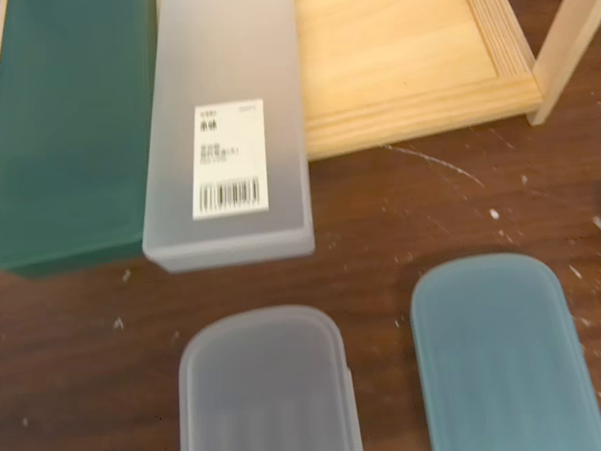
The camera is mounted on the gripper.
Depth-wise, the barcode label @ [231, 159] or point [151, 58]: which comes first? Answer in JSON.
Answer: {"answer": "barcode label @ [231, 159]"}
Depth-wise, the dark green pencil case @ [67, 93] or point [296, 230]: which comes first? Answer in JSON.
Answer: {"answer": "point [296, 230]"}
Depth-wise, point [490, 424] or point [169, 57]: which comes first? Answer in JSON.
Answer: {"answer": "point [490, 424]"}
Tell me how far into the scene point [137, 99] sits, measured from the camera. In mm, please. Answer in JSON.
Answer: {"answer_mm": 235}
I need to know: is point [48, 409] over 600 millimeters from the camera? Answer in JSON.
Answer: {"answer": false}
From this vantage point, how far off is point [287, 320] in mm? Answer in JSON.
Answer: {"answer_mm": 218}
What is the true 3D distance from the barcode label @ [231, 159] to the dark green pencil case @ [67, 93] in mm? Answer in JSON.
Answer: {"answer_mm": 91}
